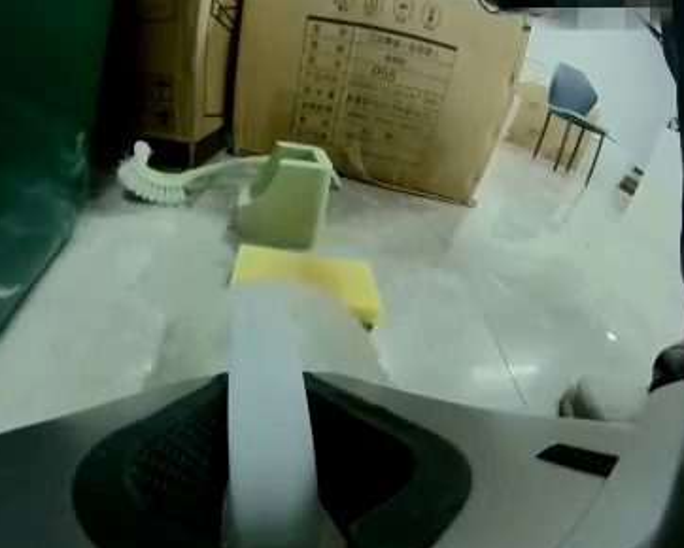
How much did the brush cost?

The photo can't show what the brush cost.

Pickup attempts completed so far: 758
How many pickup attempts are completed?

So far, 758 pickup attempts have been completed.

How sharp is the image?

Somewhat soft and blurry.

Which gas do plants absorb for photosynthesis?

Carbon dioxide.

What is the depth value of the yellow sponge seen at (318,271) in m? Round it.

0.29

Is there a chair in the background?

Yes, there is a chair in the background.

